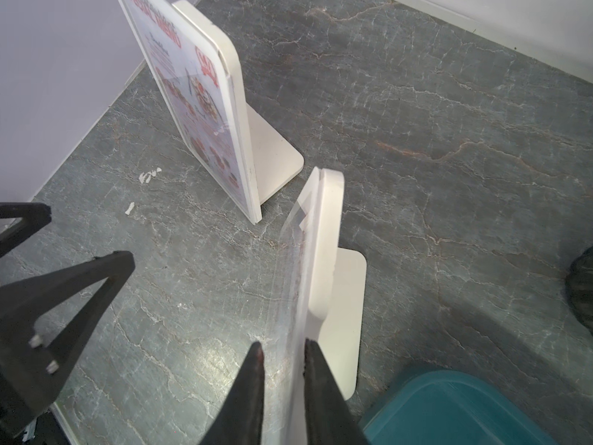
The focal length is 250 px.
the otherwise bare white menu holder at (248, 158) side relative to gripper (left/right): left
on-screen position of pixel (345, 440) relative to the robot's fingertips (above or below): below
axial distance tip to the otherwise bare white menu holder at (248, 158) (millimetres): 144
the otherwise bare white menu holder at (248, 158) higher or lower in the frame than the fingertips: higher
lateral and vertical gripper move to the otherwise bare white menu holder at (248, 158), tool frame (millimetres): left 29, then up 35
